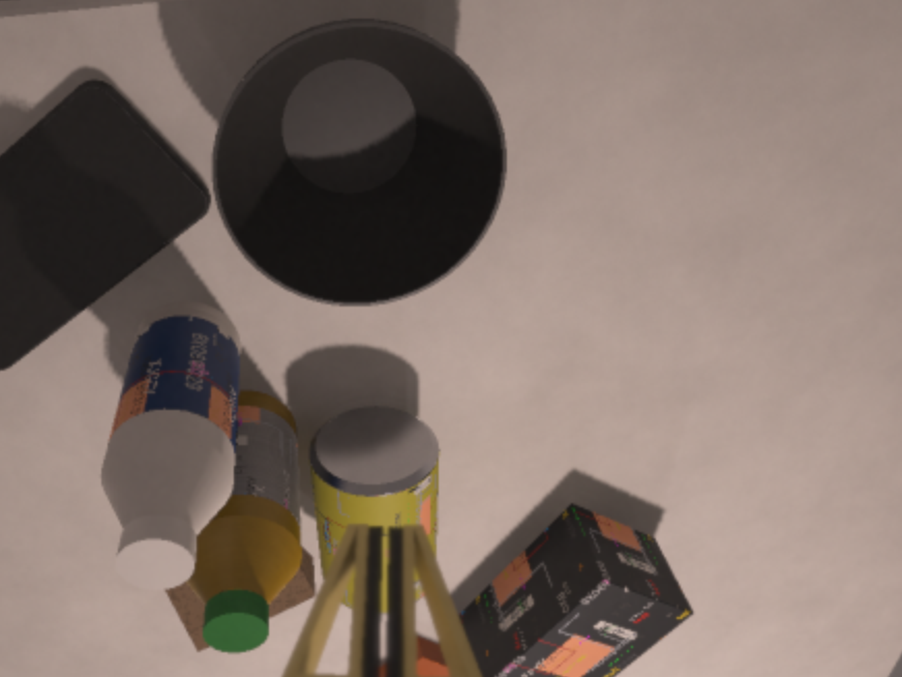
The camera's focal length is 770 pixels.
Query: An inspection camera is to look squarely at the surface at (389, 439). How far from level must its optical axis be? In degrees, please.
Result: 0°
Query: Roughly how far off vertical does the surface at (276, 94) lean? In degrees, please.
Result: 34°
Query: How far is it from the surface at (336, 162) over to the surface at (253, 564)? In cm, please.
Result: 19.6cm
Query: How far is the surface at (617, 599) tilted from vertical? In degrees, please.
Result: 89°
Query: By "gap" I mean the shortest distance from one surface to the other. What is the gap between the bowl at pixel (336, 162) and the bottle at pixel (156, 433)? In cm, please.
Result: 6.1cm
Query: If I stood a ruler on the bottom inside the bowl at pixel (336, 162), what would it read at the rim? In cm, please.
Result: 6.1cm
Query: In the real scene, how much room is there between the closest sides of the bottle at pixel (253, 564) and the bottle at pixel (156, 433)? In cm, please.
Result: 0.9cm
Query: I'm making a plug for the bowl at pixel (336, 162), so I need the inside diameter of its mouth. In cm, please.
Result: 11.7cm
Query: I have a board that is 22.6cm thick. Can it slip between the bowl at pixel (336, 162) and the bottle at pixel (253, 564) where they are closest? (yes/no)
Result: No
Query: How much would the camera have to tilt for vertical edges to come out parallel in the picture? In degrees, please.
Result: 54°
